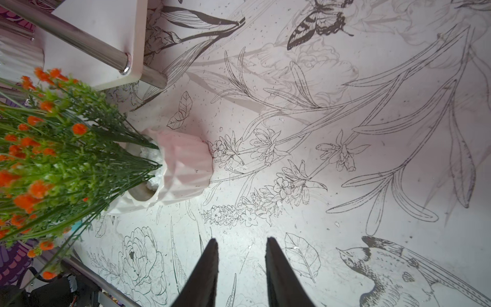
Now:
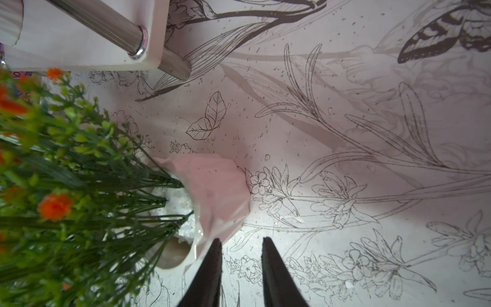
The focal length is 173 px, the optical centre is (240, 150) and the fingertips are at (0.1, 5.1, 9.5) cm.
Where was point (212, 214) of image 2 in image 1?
[176, 159]
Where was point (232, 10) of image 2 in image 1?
[190, 34]
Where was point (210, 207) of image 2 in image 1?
[173, 154]
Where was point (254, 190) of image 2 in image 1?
[214, 155]
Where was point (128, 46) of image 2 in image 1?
[119, 66]
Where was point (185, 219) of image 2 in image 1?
[158, 166]
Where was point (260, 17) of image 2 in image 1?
[208, 36]
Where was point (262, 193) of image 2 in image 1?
[220, 155]
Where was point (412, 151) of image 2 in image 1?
[302, 102]
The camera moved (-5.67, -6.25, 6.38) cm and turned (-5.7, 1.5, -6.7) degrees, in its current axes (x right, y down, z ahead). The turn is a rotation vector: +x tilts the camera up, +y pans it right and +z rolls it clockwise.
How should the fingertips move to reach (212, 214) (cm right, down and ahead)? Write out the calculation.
In image 1: (176, 159)
Lens distortion: small
Without the rotation = (176, 159) rotated by (5.7, -1.5, 6.7) degrees = (171, 134)
Shift in y = 134 − 214 = -80 px
Pixels from centre = 134 − 150 = -16 px
Depth = (focal length × move down − pixels from centre × move ahead) / shift = (173 × (-6.25) − (-16) × 6.38) / (-80) = (-1081.25 − (-102.08)) / (-80) = -979.17 / (-80) = 12.2 cm
Right of the camera ≈ -2.0 cm
Down from the camera ≈ 4.2 cm
Offset = (right, down, depth) − fingertips = (-2.0, 4.2, 12.2) − (0.1, 5.1, 9.5) = (-2.1, -0.9, 2.7) cm
Would closing now pinch that exact spot? no
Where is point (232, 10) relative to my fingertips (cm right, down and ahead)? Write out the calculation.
In image 1: (190, 34)
Lens distortion: small
Without the rotation = (190, 34) rotated by (5.7, -1.5, 6.7) degrees = (197, 0)
Shift in x = 197 − 232 = -35 px
Pixels from centre = 197 − 240 = -43 px
Depth = (focal length × move right − pixels from centre × move ahead) / shift = (173 × (-5.67) − (-43) × 6.38) / (-35) = (-980.91 − (-274.34)) / (-35) = -706.57 / (-35) = 20.2 cm
Right of the camera ≈ -0.9 cm
Down from the camera ≈ -15.3 cm
Offset = (right, down, depth) − fingertips = (-0.9, -15.3, 20.2) − (0.1, 5.1, 9.5) = (-1.0, -20.4, 10.7) cm
Would closing now pinch that exact spot? no
